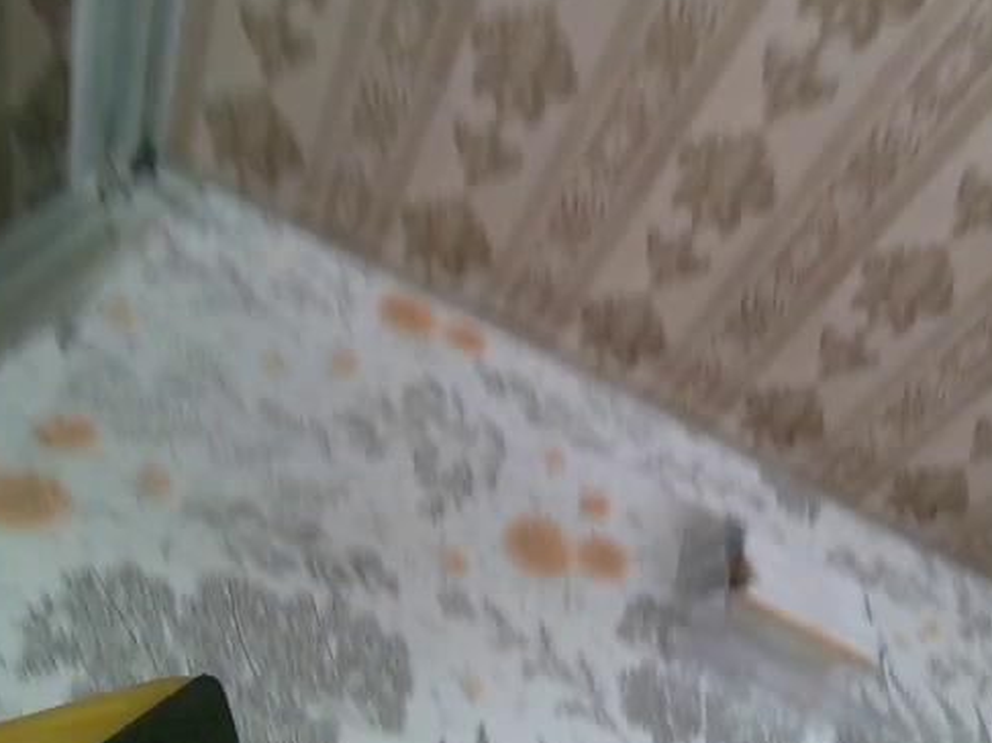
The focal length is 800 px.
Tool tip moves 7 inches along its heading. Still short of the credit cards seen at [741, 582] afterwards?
yes
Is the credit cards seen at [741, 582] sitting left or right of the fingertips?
right
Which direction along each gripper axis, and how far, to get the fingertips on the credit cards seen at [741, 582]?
right by 2.8 inches / down by 7.4 inches / forward by 10.5 inches
